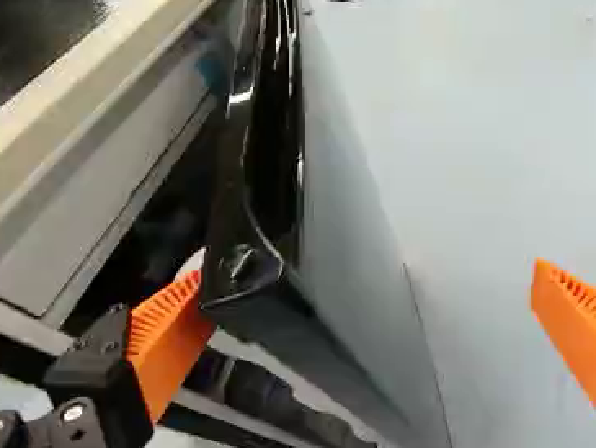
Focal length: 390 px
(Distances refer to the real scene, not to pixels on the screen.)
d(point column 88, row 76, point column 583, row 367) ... 33.8 centimetres
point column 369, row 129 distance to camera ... 135.1 centimetres
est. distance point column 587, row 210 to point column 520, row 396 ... 50.1 centimetres
